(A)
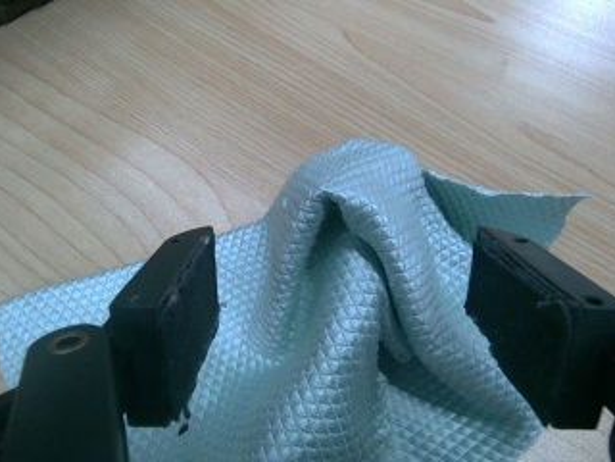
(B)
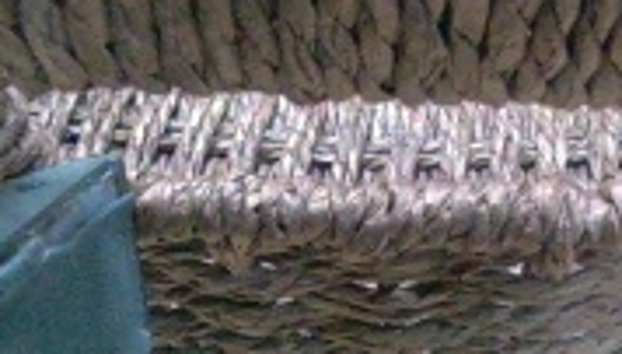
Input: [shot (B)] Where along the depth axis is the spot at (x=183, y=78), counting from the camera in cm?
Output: approximately 6.8 cm
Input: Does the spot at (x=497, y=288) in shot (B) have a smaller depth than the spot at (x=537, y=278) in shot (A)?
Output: no
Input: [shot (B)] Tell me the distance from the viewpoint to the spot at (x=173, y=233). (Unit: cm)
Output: approximately 9.7 cm
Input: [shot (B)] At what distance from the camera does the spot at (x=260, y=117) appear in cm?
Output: approximately 20.0 cm
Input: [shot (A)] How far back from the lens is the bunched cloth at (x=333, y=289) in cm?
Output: approximately 10.7 cm
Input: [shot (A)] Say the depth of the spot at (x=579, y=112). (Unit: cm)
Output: approximately 18.5 cm
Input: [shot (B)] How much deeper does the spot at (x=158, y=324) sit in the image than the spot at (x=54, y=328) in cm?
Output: approximately 3.9 cm
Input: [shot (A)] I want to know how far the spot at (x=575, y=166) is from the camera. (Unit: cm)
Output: approximately 17.3 cm
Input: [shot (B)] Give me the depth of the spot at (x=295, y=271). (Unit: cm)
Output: approximately 10.2 cm
